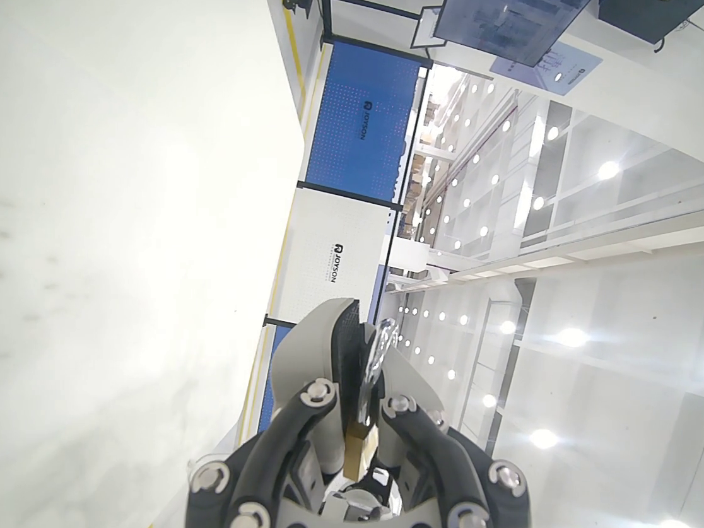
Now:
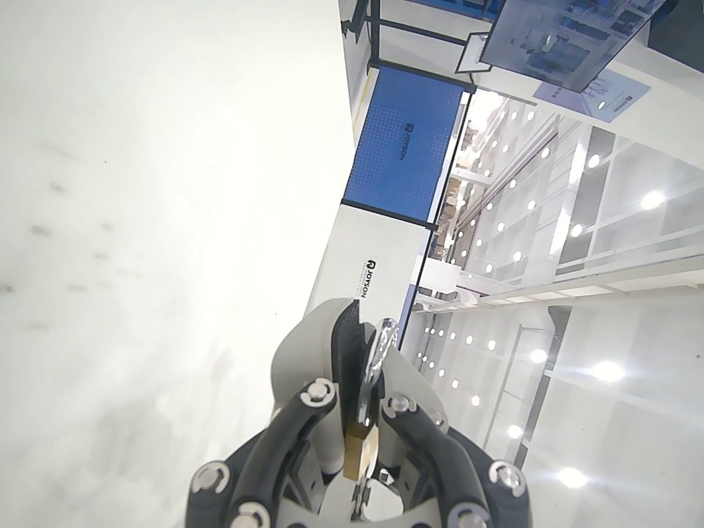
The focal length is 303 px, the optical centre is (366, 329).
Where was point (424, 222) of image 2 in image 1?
[389, 203]
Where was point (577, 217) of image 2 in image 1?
[539, 190]
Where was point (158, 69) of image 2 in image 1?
[85, 110]
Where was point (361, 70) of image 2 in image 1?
[314, 46]
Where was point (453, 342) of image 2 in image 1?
[427, 320]
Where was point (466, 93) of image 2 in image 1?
[423, 68]
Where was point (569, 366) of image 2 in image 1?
[537, 335]
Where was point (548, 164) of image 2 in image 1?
[509, 137]
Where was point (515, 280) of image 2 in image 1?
[482, 255]
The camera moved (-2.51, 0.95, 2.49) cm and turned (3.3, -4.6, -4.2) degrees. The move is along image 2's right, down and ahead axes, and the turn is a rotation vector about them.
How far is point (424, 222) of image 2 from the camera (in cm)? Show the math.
Same point in image 1: (389, 203)
Lens distortion: small
Corrected for the turn = (389, 203) rotated by (-3.3, 4.6, 4.2) degrees = (421, 225)
Disparity in x = 421 - 424 = -3 px, too small to triangulate
Estimated depth ~ 300.1 cm
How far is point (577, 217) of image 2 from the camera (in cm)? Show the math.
Same point in image 1: (539, 190)
Lens distortion: too large to triangulate
Estimated depth ~ 646.6 cm
